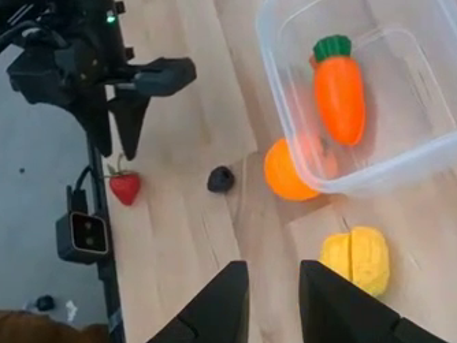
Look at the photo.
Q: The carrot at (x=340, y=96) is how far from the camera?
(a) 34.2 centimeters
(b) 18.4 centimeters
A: a
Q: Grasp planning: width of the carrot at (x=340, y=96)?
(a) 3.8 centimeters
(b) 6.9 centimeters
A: a
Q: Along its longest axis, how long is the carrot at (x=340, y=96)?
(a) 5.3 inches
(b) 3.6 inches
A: b
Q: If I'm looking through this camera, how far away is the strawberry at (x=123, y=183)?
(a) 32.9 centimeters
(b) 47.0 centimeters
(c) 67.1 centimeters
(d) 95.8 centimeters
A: b
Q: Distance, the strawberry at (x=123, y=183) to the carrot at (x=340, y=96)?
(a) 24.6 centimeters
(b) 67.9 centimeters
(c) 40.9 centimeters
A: a
